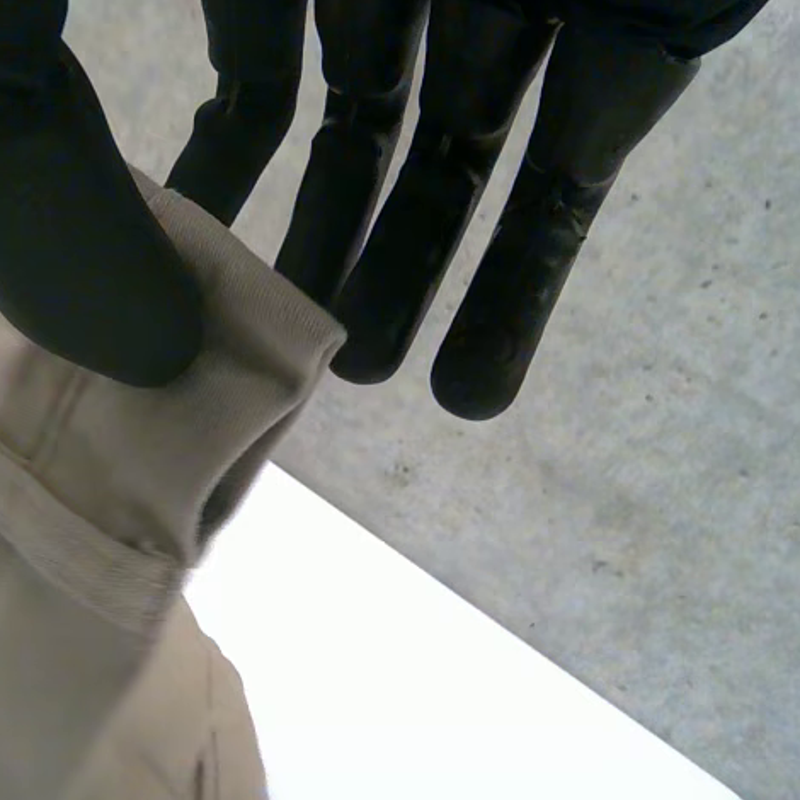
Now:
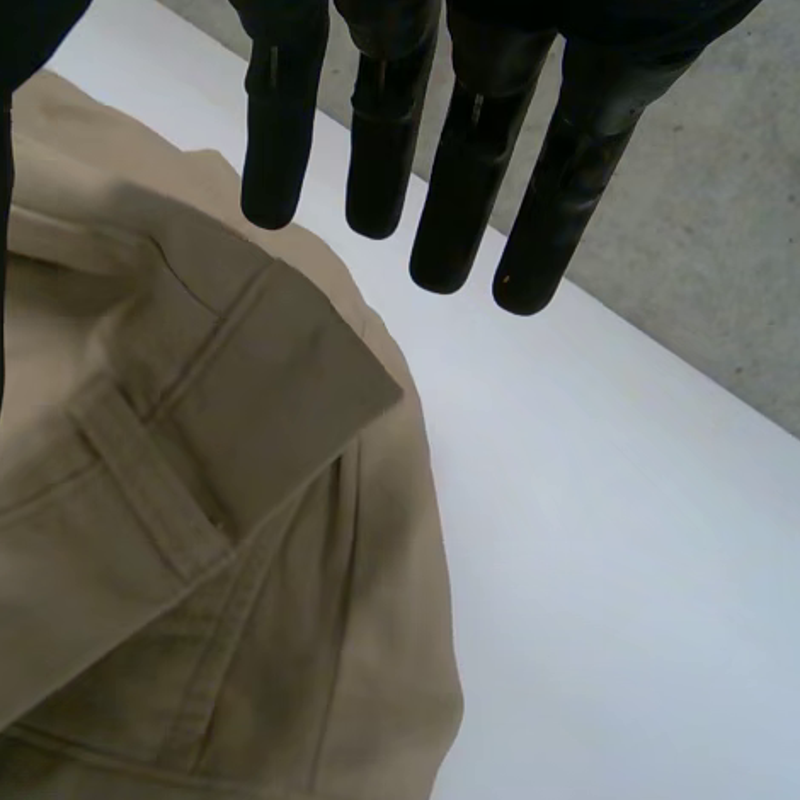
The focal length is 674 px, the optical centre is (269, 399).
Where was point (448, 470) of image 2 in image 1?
[270, 771]
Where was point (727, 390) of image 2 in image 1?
[526, 643]
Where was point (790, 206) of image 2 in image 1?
[545, 496]
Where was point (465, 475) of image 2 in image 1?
[284, 774]
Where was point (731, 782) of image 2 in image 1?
out of view
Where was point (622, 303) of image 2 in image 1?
[436, 568]
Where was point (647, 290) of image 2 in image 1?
[454, 557]
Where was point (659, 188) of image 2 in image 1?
[452, 476]
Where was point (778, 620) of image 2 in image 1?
out of view
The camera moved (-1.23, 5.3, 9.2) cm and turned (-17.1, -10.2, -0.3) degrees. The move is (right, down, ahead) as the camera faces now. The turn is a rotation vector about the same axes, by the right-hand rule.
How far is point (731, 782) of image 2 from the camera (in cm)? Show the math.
Match in image 1: out of view, so can't triangulate
Depth ≈ 22.6 cm
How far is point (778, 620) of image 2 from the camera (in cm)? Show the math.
Match in image 1: out of view, so can't triangulate
Depth ≈ 31.2 cm
